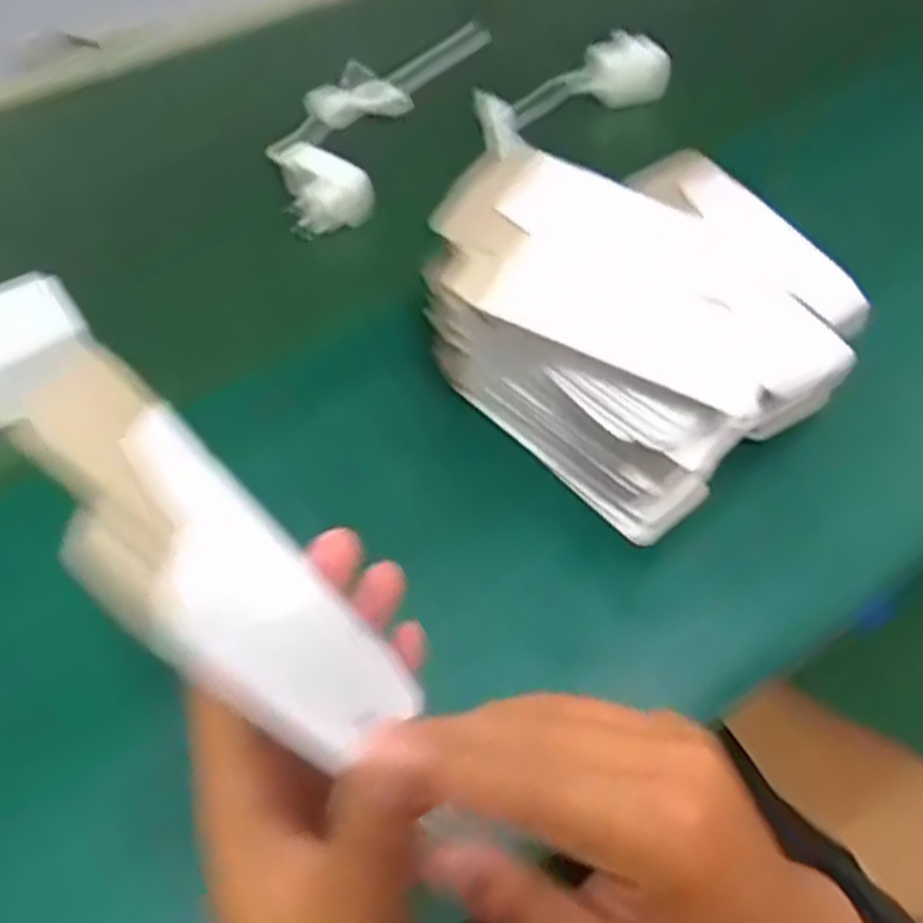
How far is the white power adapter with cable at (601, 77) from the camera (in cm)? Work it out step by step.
Edges: (480, 126), (669, 55)
Actual span ≈ 17.0 cm
Span in the image = √((669 − 480)² + (126 − 55)²) = 202 px
Focal length ≈ 910 px
Distance from the camera = focal length × actual span ÷ span in the image = 910 × 17.0 ÷ 202 = 76.6 cm
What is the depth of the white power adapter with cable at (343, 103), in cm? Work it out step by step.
Edges: (468, 22), (320, 236)
Actual span ≈ 21.8 cm
Span in the image = √((468 − 320)² + (236 − 22)²) = 260 px
Distance from the camera = focal length × actual span ÷ span in the image = 910 × 21.8 ÷ 260 = 76.3 cm
